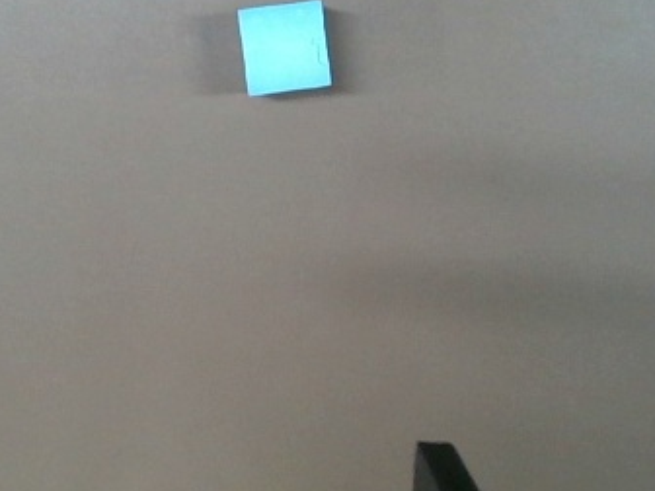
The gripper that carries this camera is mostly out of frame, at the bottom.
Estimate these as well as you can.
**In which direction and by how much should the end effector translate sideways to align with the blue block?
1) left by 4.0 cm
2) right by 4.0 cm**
2)

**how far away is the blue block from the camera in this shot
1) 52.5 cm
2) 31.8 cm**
1)

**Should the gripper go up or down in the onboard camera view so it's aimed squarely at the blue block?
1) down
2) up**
2)

